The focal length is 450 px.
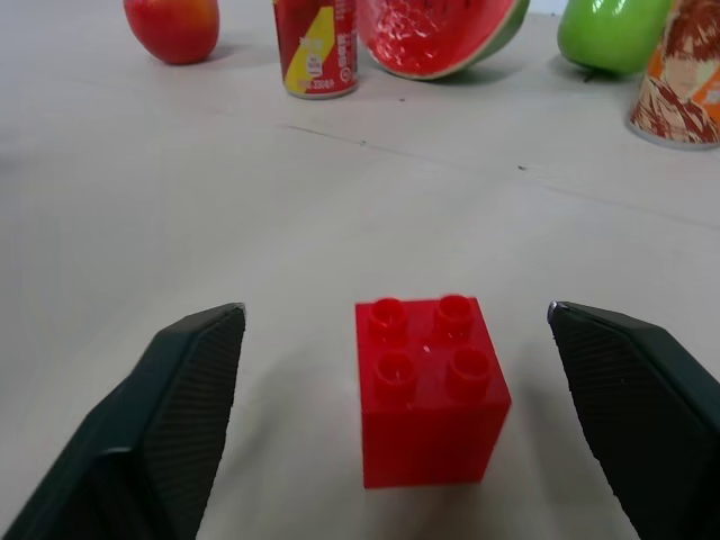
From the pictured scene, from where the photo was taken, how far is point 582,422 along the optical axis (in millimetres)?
87

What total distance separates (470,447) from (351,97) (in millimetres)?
303

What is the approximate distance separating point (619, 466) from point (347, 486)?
67 millimetres

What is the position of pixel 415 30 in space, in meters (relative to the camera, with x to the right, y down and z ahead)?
(0.050, -0.193, 0.361)

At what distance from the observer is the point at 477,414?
9.6 cm

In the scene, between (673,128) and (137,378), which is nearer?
(137,378)

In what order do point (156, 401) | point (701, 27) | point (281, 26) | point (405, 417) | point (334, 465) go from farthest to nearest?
1. point (281, 26)
2. point (701, 27)
3. point (334, 465)
4. point (405, 417)
5. point (156, 401)

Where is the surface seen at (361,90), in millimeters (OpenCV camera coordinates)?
(6, -144, 360)

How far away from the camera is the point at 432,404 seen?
0.09 m

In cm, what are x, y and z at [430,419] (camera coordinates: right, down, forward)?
(1.6, 3.2, 9.6)

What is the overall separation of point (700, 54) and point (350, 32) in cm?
21.8

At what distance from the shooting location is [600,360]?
0.08 meters

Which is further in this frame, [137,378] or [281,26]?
[281,26]

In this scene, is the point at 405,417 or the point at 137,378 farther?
the point at 405,417

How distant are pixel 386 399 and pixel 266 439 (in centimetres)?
4.8

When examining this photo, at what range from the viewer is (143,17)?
1.215 ft

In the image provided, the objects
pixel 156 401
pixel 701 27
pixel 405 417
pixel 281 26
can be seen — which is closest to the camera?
pixel 156 401

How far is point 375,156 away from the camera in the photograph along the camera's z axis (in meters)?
0.27

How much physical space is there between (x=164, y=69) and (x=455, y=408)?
1.408ft

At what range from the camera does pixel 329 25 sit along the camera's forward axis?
0.31 meters

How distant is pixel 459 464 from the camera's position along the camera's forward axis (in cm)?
10.9

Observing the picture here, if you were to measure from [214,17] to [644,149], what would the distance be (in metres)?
0.36

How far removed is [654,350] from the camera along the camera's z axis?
7.0 centimetres
